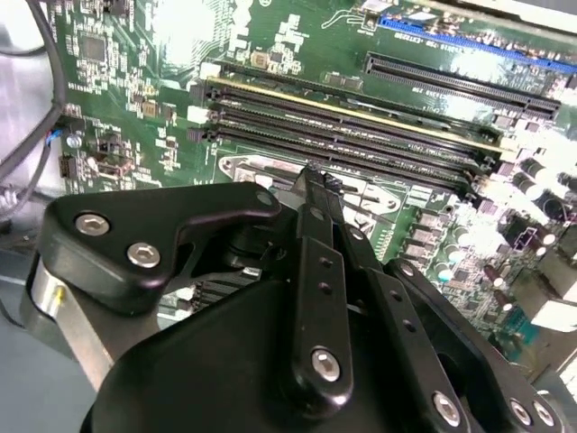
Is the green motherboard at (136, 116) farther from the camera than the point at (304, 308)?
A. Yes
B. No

A

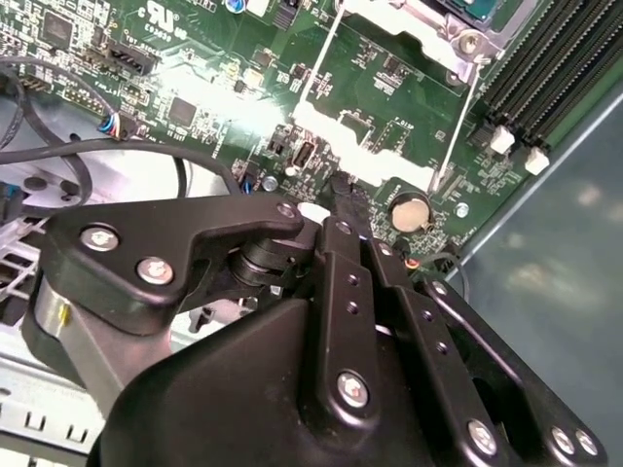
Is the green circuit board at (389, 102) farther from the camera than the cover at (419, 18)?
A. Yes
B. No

A

